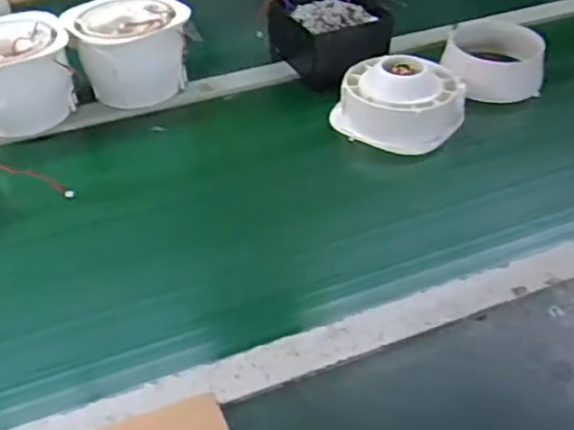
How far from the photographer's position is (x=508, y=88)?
785mm

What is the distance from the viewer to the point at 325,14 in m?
0.811

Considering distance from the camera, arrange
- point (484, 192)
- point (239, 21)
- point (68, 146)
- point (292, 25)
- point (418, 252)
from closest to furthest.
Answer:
point (418, 252)
point (484, 192)
point (68, 146)
point (292, 25)
point (239, 21)

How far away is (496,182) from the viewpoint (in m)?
0.691

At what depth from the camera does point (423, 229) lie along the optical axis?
0.639m

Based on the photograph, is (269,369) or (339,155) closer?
(269,369)

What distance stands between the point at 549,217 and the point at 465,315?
17.0cm

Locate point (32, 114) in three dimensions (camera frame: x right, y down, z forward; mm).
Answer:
(-299, -118, 734)

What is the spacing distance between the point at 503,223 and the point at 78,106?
1.679 ft

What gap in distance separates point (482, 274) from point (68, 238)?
1.315 feet

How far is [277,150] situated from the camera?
2.445ft

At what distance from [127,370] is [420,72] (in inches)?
17.82

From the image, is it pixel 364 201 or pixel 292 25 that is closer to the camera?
pixel 364 201

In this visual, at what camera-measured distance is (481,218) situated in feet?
2.103

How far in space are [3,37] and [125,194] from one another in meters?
0.239

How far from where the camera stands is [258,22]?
0.998 metres

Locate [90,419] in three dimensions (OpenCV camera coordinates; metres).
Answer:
(-0.141, 0.148, 0.453)

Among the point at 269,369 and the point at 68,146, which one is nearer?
the point at 269,369

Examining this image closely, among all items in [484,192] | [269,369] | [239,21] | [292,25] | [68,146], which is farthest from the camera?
[239,21]

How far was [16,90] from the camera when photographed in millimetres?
696

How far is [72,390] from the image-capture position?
1.598 feet

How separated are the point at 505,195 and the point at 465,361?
0.240 meters

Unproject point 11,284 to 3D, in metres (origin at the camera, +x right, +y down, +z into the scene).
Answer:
(-0.265, 0.066, 0.599)
